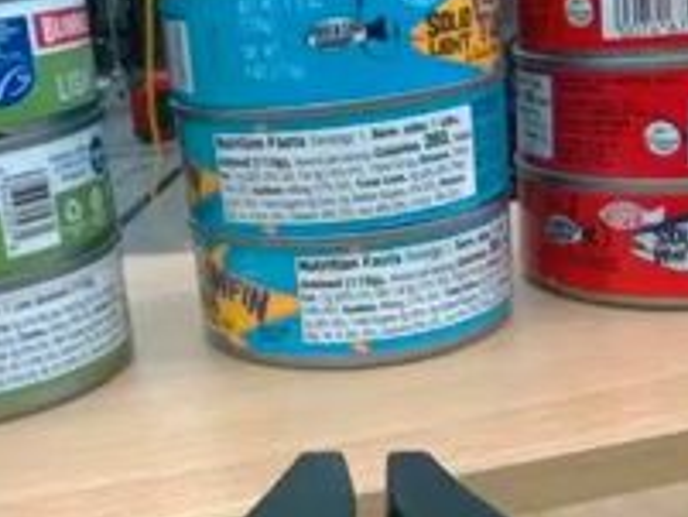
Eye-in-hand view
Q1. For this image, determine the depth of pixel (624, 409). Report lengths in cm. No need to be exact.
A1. 25

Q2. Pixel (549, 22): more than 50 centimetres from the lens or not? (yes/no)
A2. no

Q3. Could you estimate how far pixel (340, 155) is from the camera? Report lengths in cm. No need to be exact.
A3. 26

